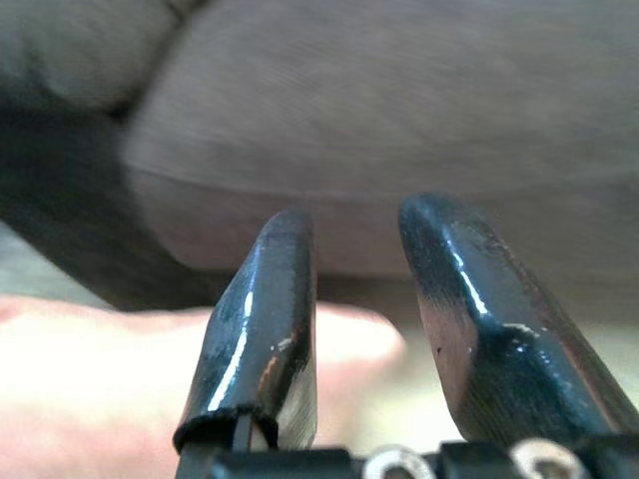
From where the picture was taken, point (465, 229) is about 7 centimetres away.
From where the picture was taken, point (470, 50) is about 28 centimetres away.
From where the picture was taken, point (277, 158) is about 31 centimetres away.
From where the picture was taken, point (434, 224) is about 7 centimetres away.
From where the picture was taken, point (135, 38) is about 32 centimetres away.
